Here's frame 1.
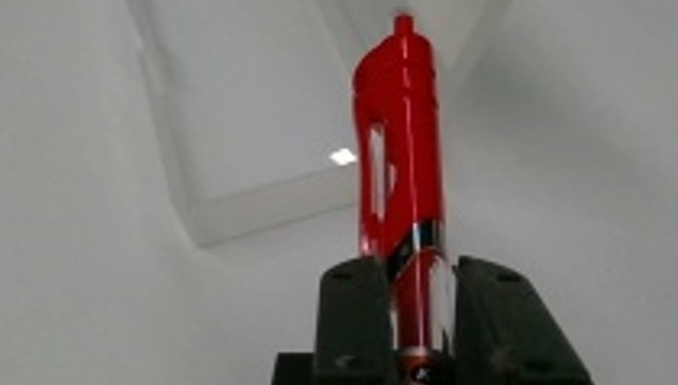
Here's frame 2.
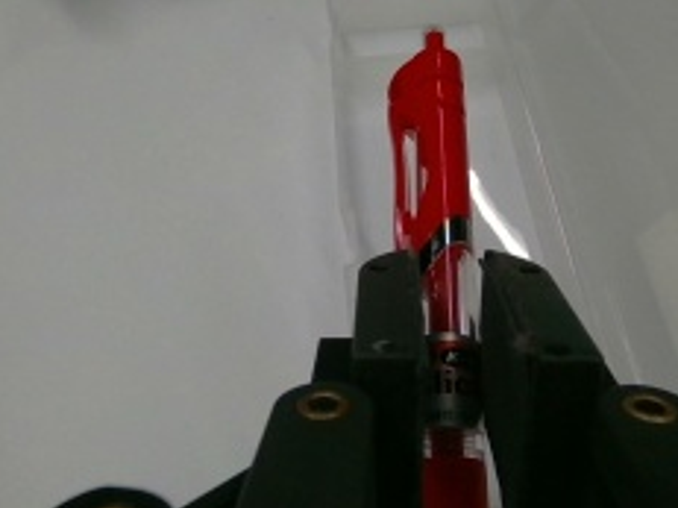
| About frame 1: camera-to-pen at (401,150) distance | 110 millimetres |
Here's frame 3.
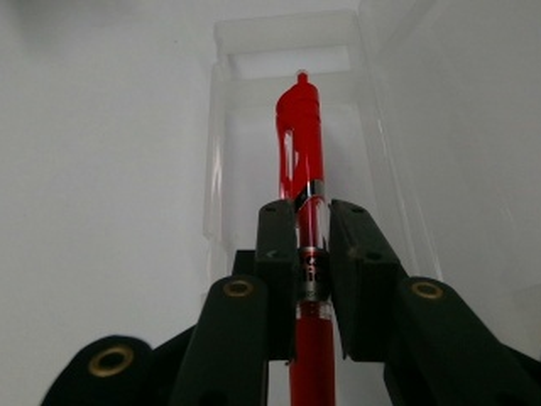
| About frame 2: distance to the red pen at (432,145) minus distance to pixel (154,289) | -118 millimetres |
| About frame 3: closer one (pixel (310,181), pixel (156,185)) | Pixel (310,181) |
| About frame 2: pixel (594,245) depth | 212 millimetres |
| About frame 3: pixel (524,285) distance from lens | 138 millimetres |
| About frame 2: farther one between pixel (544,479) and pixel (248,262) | Pixel (248,262) |
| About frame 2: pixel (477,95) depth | 265 millimetres |
